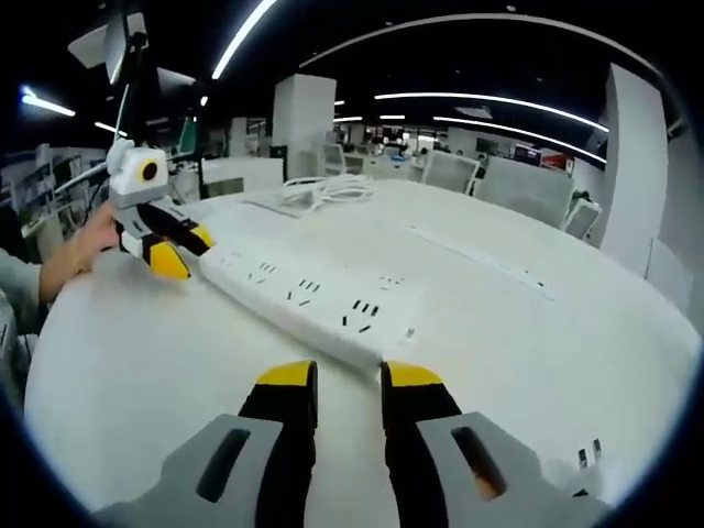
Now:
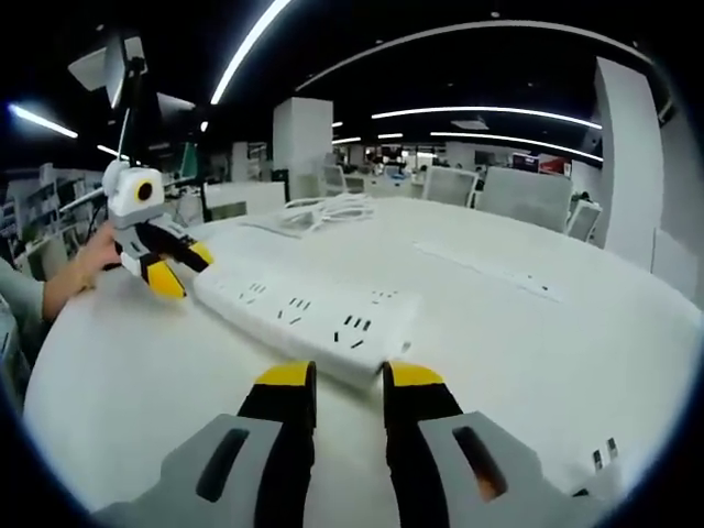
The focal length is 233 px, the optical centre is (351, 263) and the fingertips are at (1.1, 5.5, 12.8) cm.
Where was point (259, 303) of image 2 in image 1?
[268, 283]
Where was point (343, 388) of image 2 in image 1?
[350, 371]
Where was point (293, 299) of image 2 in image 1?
[302, 281]
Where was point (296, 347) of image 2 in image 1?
[304, 329]
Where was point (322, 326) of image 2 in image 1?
[331, 309]
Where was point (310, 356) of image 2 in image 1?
[318, 340]
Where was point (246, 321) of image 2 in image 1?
[255, 302]
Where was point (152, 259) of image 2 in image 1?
[154, 239]
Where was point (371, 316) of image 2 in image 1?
[379, 302]
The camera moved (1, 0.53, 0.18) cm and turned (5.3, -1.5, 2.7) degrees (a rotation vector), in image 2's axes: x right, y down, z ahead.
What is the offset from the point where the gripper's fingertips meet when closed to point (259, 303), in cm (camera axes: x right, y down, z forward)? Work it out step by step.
Match in image 1: (268, 283)
Lens distortion: too large to triangulate
Depth by eye ≈ 16.9 cm
Right of the camera ≈ -7.1 cm
Down from the camera ≈ 3.1 cm
From the fingertips = (right, down, depth) − fingertips = (-7.1, 3.1, 16.9) − (1.1, 5.5, 12.8) = (-8.2, -2.4, 4.1) cm
Between the fingers? no
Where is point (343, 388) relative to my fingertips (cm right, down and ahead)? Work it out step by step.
Match in image 1: (350, 371)
Lens distortion: small
Without the rotation = (350, 371) rotated by (-5.3, 1.5, -2.7) degrees = (362, 398)
Parallax in x = 362 − 343 = 19 px
Pixels from centre = 362 − 351 = 11 px
Depth = (focal length × move right − pixels from centre × move ahead) / parallax = (233 × 1 − 11 × 0.18) / 19 = (233 − 1.98) / 19 = 231.02 / 19 = 12.2 cm
Right of the camera ≈ -0.4 cm
Down from the camera ≈ 7.3 cm
From the fingertips = (right, down, depth) − fingertips = (-0.4, 7.3, 12.2) − (1.1, 5.5, 12.8) = (-1.5, 1.8, -0.6) cm
Between the fingers? maybe
